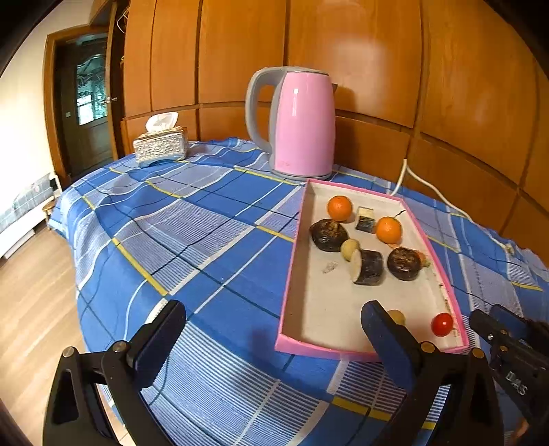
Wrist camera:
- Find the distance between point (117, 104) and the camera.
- 112.9 centimeters
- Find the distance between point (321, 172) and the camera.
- 41.7 centimeters
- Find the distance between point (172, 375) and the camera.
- 13.2 centimeters
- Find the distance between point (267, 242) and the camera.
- 26.7 centimeters
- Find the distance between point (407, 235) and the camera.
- 28.7 centimeters
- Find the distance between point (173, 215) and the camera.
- 31.6 centimeters
